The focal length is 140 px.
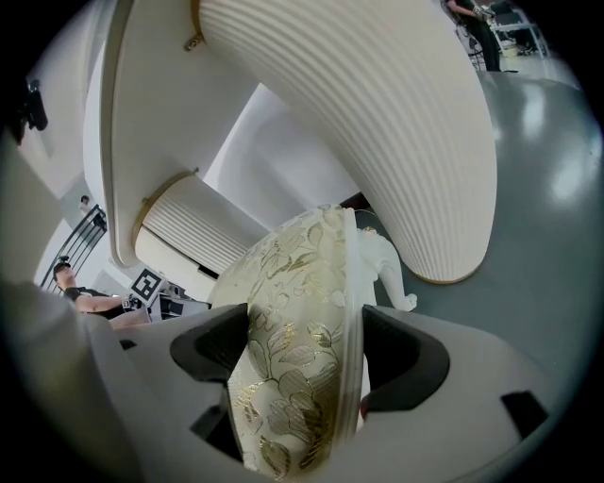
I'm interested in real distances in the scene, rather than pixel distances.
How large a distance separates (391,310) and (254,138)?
2.203 ft

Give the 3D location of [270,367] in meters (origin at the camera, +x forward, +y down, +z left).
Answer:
(0.067, 0.076, 0.019)

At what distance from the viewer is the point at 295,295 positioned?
0.264ft

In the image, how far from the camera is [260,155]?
0.54 m

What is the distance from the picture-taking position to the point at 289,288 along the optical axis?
0.09 m

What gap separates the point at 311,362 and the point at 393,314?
0.05 metres

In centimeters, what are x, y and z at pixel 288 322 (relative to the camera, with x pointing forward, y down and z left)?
(7.4, 4.6, 0.8)

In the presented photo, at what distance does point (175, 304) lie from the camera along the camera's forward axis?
0.20 metres

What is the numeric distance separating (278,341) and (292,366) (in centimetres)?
1.6

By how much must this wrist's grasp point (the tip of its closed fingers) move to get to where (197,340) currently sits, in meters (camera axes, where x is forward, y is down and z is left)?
(-0.066, -0.015, 0.033)

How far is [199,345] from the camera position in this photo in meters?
0.04

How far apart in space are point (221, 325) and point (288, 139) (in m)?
0.60

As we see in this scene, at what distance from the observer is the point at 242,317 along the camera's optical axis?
7.3cm

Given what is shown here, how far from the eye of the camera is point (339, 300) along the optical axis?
7.0 centimetres

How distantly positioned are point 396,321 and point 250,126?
0.68 meters

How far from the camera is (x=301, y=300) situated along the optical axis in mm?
77

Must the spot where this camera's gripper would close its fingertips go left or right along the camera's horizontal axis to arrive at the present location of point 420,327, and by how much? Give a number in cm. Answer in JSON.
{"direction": "right", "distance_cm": 5.4}

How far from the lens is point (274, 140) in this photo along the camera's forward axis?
487 millimetres

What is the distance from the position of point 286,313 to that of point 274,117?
0.61 meters

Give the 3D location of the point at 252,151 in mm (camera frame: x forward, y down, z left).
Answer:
(536, -383, 215)
